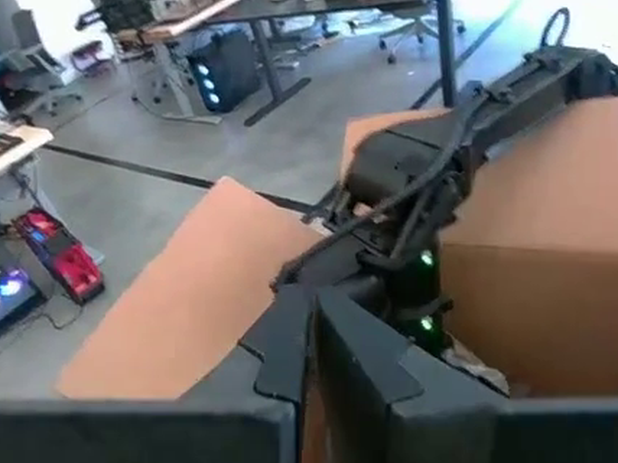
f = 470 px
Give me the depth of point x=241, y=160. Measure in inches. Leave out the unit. 110.8
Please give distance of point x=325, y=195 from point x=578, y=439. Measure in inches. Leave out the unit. 90.9
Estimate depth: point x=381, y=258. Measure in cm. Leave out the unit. 31.7
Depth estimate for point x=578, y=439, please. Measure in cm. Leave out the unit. 3.7
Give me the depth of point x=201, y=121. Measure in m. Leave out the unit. 3.410
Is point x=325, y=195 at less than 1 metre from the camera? No
